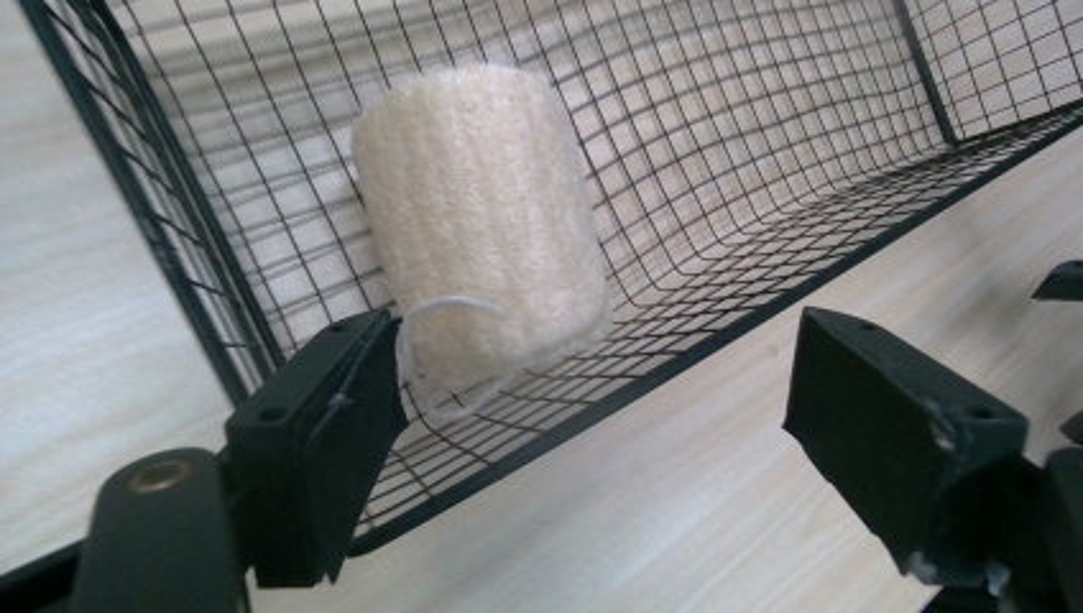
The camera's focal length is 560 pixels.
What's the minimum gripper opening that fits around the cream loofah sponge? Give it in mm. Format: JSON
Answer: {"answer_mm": 58}
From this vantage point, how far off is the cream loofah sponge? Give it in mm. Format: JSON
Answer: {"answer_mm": 137}
